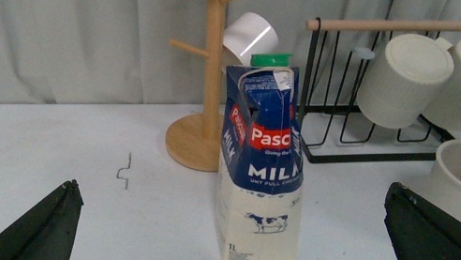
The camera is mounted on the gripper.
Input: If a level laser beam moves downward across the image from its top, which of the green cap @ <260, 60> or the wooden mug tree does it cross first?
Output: the green cap
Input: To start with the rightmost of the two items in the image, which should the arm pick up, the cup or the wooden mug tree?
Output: the cup
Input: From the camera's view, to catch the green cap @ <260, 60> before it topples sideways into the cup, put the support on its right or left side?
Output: right
